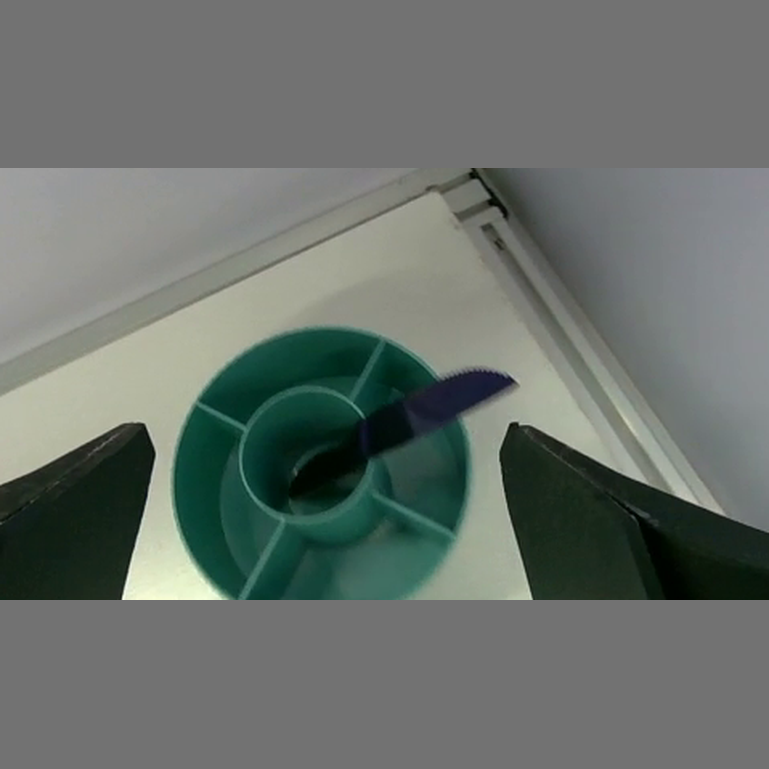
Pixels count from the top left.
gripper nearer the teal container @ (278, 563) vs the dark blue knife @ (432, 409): The dark blue knife.
